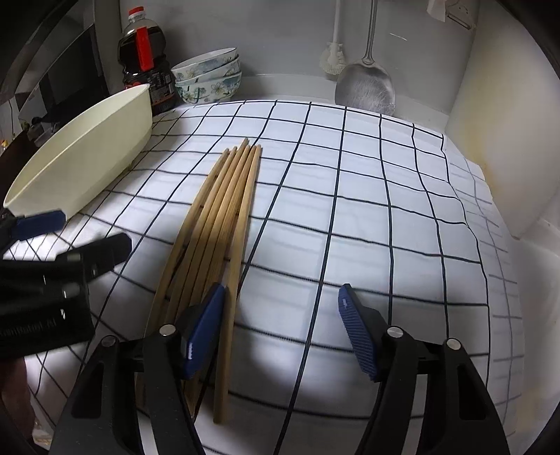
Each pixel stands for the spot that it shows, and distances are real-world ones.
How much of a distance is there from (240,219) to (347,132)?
6.90 inches

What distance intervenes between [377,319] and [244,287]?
7.8cm

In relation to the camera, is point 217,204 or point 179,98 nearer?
point 217,204

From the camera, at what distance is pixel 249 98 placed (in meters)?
0.331

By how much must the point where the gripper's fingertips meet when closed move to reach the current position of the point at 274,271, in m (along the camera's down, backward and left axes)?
(-0.016, -0.005, 0.005)

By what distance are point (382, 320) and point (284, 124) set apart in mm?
238

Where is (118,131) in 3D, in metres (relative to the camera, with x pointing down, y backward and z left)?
(-0.114, -0.158, 0.173)

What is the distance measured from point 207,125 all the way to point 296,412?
0.311 metres

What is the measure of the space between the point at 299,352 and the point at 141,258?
0.421ft

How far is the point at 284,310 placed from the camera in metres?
0.119

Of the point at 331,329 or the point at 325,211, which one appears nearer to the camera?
the point at 331,329

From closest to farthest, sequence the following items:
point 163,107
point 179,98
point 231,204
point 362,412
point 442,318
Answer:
point 362,412, point 442,318, point 231,204, point 163,107, point 179,98

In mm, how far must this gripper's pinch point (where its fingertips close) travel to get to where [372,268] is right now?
62

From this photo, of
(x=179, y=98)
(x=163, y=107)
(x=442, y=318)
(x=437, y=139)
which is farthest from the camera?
(x=179, y=98)

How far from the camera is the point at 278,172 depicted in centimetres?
19.1

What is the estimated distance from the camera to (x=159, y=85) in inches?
11.01

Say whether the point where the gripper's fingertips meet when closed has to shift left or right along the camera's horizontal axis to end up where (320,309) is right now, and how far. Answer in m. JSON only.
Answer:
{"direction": "right", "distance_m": 0.022}

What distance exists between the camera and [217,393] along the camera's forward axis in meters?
0.086

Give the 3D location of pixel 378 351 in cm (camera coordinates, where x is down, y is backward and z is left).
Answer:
(4.1, -6.5, -3.6)

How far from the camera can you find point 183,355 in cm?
6.5

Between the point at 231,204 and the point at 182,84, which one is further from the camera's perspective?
the point at 182,84

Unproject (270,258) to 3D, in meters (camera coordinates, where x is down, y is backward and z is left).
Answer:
(0.013, -0.139, 0.007)

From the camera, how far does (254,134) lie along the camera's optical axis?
0.769 feet

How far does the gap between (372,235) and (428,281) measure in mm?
55

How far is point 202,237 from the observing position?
0.470 feet

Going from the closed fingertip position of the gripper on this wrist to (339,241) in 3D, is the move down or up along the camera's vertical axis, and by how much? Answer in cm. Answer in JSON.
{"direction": "up", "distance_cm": 3.4}

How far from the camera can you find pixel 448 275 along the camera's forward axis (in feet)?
0.409
